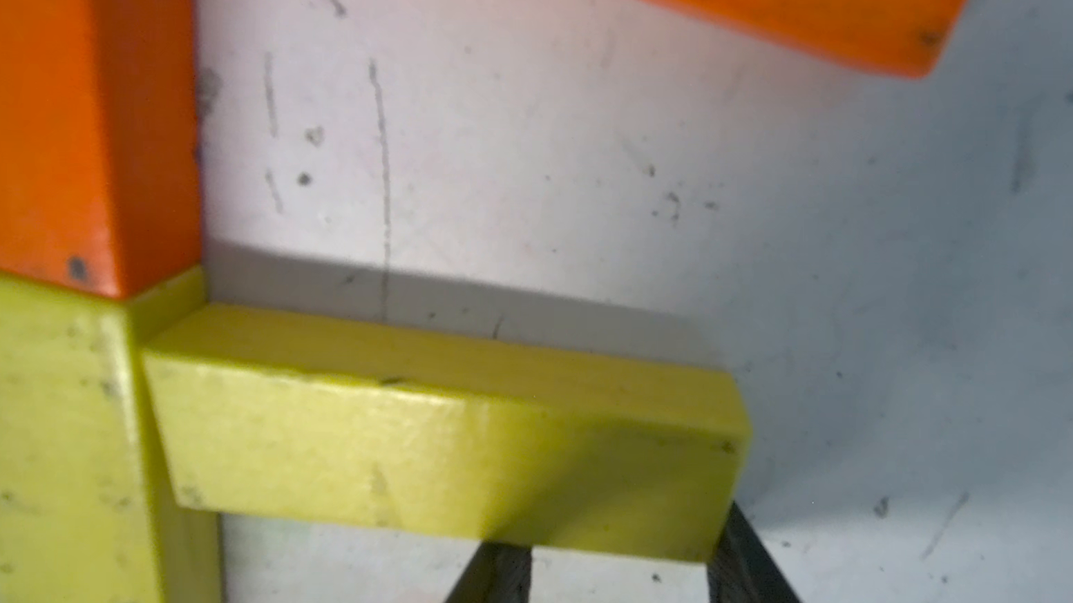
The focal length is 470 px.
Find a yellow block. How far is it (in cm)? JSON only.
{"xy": [333, 420], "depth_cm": 6.9}
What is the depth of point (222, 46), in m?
0.06
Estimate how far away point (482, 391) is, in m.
0.07
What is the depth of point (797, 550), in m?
0.10
